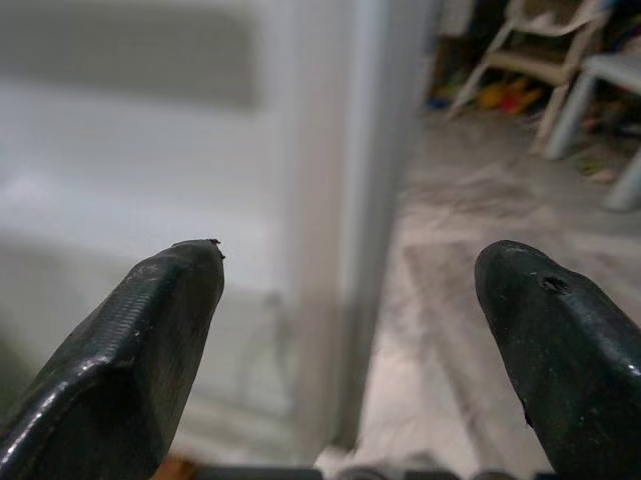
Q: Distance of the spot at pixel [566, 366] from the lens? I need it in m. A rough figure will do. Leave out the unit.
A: 0.07
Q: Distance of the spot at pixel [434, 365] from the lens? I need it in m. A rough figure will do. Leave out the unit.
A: 0.97
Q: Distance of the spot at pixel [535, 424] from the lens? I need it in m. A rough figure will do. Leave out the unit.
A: 0.08
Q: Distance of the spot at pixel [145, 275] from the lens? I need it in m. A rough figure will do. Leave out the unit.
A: 0.07
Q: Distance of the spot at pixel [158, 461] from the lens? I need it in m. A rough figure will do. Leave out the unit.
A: 0.07
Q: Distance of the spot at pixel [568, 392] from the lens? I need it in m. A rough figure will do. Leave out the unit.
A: 0.07
